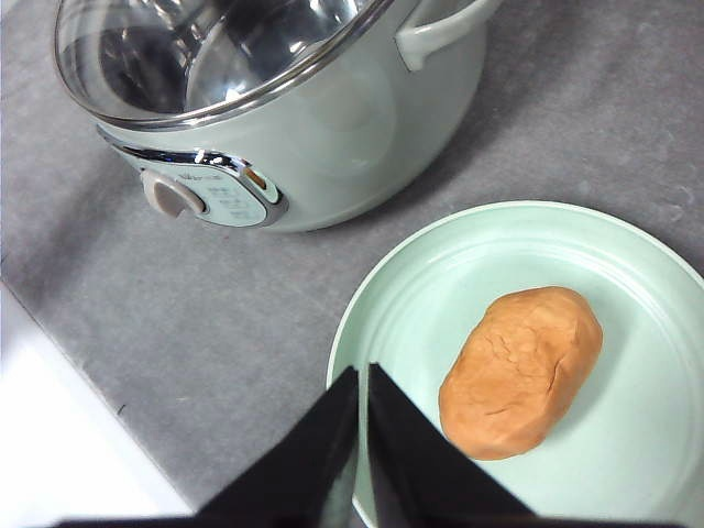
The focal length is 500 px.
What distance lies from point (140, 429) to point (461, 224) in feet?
0.83

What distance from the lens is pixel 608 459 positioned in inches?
9.44

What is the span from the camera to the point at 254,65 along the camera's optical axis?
385 millimetres

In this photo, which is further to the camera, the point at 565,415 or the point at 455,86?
the point at 455,86

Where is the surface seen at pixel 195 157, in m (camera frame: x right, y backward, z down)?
(-0.084, -0.252, -0.053)

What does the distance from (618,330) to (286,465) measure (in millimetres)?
231

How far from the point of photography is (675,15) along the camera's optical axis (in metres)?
0.32

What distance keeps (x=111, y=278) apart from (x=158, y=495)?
175mm

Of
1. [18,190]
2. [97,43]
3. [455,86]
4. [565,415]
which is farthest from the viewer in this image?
[18,190]

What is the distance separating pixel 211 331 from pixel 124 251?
0.12 m

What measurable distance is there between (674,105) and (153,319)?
375 mm

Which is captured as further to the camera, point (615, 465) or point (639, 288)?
point (639, 288)

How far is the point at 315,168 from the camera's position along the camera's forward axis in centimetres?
26.6

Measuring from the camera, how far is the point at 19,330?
41.8cm

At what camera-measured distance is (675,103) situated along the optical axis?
0.30 meters

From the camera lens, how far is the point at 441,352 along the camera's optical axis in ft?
0.94

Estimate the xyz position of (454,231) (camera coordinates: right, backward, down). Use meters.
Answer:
(0.055, -0.292, -0.018)

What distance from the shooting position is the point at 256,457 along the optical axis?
30.5 cm

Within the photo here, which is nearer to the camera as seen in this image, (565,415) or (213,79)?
(565,415)

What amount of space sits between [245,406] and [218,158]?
0.525 ft

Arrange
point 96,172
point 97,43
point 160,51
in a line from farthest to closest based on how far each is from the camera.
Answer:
point 96,172 → point 160,51 → point 97,43

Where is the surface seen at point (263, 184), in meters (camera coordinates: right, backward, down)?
(-0.053, -0.269, -0.042)

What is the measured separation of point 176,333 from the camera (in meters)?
0.36
